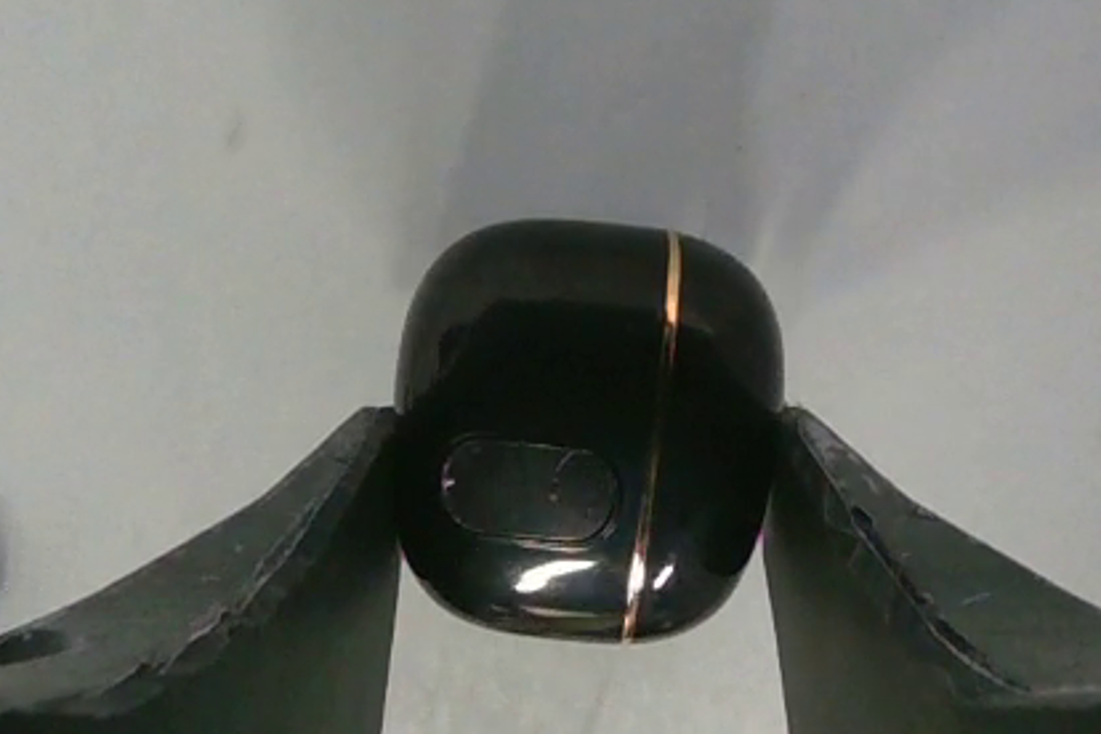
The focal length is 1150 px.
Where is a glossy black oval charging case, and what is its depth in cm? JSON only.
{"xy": [594, 376], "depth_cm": 12.2}
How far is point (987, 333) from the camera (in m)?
0.167
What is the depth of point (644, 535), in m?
0.125
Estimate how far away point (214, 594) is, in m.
0.084
